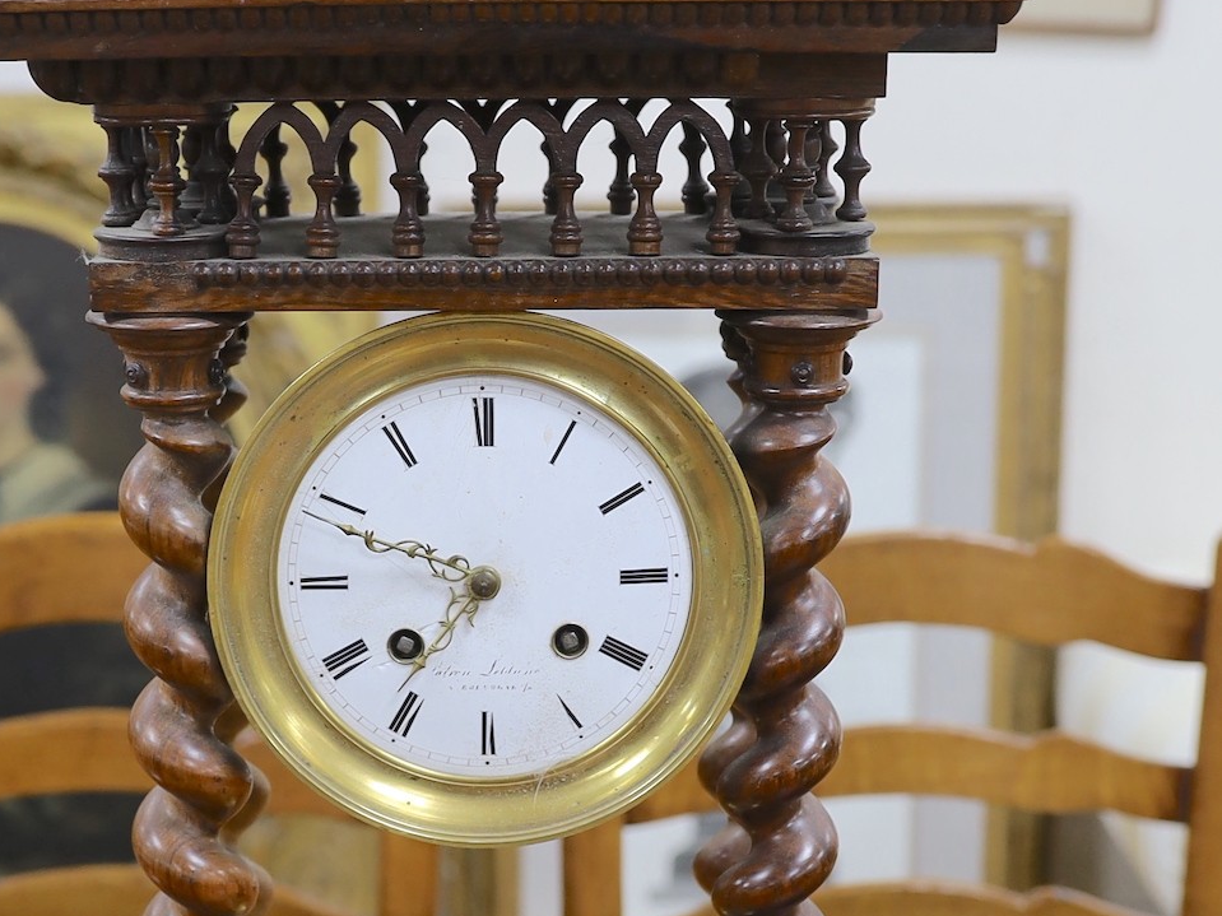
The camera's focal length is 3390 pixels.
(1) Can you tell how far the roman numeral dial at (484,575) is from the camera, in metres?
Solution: Approx. 0.804 metres
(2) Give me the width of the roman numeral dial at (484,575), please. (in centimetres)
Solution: Approx. 9.8 centimetres
